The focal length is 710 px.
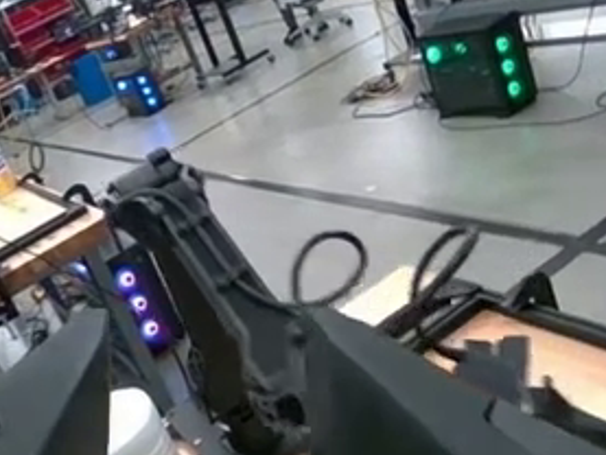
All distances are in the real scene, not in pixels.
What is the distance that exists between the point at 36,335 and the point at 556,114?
8.725ft

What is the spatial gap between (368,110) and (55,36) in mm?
2760

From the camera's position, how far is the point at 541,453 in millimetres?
71

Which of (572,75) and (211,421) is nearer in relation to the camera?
(211,421)

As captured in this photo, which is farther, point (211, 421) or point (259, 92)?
point (259, 92)

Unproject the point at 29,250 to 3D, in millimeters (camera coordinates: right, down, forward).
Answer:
(-788, 67, 1949)

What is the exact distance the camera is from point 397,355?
0.303 feet

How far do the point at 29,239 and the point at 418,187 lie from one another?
6.664ft

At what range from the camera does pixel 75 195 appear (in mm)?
2211

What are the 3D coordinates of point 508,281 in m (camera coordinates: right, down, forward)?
(0.678, 0.182, 2.620)

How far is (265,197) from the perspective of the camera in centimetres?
407.6

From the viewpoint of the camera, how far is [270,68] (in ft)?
21.537

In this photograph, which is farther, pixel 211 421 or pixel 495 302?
pixel 495 302

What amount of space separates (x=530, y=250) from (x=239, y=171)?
88.79 inches

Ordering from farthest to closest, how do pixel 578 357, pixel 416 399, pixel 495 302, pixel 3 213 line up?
pixel 3 213, pixel 495 302, pixel 578 357, pixel 416 399

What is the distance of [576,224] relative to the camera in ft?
9.246

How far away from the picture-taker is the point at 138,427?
0.661 m

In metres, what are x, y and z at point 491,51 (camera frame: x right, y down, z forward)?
(0.907, -0.881, 3.799)

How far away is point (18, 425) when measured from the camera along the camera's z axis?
0.064 metres

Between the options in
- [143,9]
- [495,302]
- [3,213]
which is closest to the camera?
[495,302]

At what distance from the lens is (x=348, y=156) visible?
422.3cm

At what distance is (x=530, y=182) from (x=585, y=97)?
0.840m

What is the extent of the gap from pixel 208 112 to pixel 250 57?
1.038 metres
